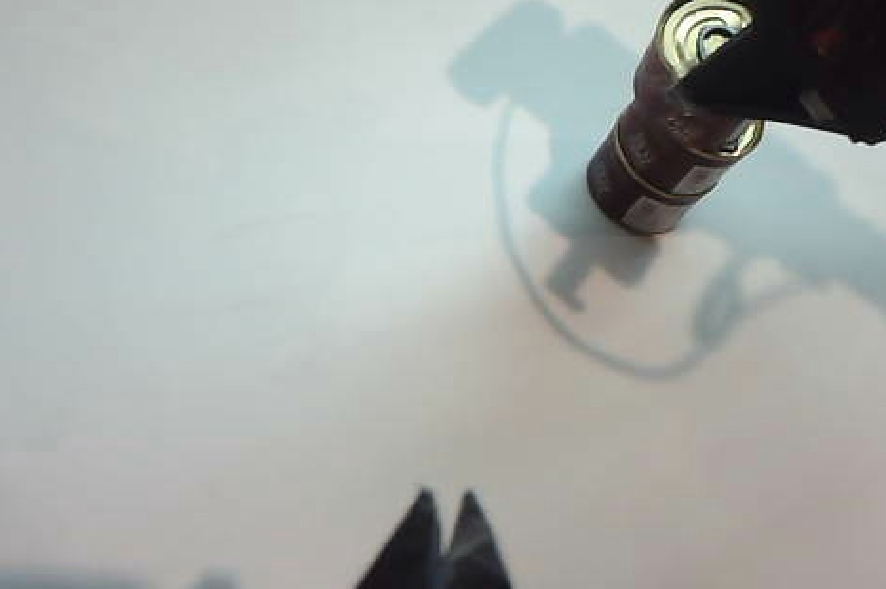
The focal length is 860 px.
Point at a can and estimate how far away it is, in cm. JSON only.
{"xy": [672, 149], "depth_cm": 35.3}
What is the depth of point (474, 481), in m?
0.320
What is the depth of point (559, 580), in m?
0.311
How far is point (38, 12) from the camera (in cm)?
36.5
